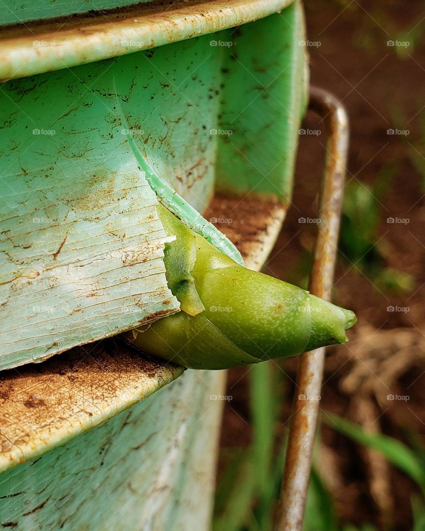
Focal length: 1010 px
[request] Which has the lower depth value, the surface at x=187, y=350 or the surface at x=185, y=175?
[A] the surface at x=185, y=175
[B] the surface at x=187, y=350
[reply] B
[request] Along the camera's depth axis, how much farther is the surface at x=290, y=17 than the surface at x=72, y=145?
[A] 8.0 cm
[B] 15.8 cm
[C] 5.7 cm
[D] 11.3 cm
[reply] A
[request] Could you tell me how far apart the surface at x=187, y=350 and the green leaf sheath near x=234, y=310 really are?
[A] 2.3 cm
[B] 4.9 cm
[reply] A
